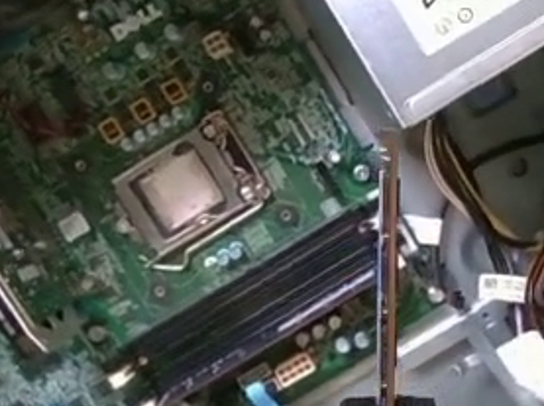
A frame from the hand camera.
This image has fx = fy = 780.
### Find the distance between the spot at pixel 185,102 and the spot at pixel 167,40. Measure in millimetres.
about 32 mm

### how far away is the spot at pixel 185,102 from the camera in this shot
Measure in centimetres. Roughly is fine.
about 39 cm

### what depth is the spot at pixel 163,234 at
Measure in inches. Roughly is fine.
about 15 in

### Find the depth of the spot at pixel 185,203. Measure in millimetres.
about 390 mm

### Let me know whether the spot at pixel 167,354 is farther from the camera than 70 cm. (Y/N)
N

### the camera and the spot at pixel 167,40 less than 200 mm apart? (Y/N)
N

